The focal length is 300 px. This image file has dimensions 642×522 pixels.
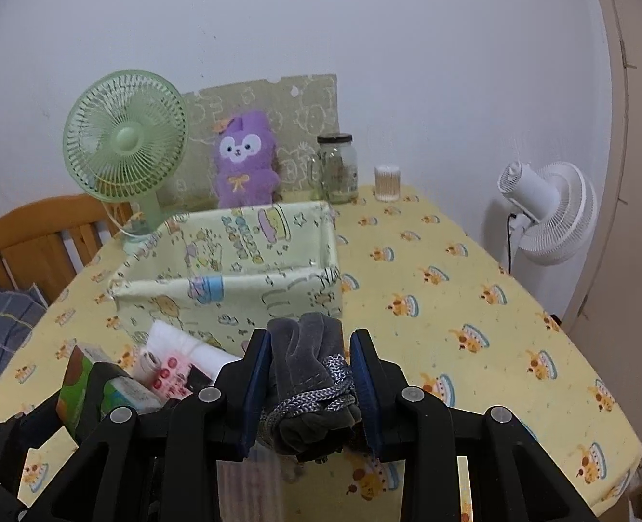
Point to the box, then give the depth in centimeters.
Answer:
[224, 289], 20.1 centimeters

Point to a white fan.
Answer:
(549, 212)

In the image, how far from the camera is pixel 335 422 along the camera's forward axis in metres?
0.092

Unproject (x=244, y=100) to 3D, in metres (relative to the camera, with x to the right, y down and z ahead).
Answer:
(-0.170, -0.362, 0.582)

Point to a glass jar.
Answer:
[338, 166]

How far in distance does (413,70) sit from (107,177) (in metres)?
0.677

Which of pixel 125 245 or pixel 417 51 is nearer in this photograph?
pixel 125 245

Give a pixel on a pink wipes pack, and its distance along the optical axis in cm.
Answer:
(171, 368), 19.4 cm

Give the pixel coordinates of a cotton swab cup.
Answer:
(388,182)

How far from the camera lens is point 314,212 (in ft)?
1.088

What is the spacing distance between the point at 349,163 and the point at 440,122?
298mm

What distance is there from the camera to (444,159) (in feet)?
2.282

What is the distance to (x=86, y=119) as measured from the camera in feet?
0.988

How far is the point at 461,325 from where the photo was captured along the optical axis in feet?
0.909

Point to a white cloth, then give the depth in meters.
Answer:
(177, 339), 0.210 meters

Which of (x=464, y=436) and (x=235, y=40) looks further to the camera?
(x=235, y=40)

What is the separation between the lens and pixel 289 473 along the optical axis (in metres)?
0.164

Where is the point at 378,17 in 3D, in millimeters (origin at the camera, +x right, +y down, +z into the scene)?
(138, -561, 507)

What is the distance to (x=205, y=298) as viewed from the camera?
0.673 ft

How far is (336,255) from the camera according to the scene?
22.0 cm

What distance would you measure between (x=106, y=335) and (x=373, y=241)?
0.398 m

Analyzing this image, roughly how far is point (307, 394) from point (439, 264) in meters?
0.333

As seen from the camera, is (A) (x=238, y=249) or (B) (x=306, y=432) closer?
(B) (x=306, y=432)
